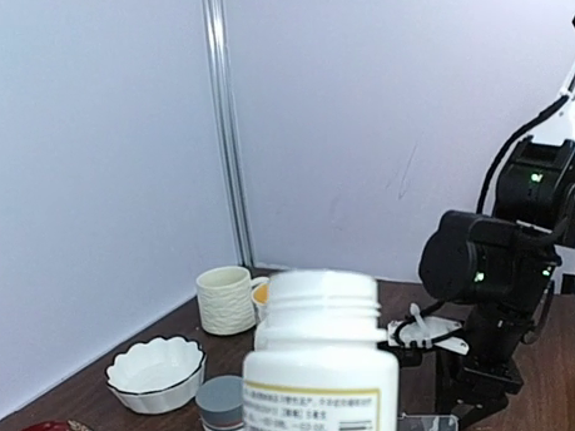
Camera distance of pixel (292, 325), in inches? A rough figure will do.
3in
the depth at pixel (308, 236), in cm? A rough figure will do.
93cm
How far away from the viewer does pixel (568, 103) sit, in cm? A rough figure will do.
32cm
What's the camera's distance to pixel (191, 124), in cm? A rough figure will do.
88cm
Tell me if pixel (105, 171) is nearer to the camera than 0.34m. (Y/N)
N
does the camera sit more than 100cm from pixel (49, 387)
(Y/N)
N
